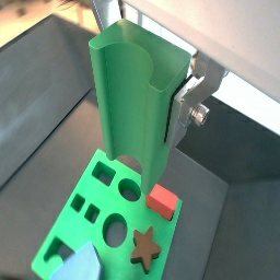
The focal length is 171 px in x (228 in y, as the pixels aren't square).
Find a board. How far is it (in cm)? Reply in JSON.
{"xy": [68, 232], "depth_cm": 35.3}
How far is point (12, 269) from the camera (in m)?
0.37
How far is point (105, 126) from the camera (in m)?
0.17
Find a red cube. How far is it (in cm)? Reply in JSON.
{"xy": [162, 199], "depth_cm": 33.2}
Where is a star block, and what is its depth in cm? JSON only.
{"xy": [143, 249], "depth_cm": 29.3}
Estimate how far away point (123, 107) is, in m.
0.15
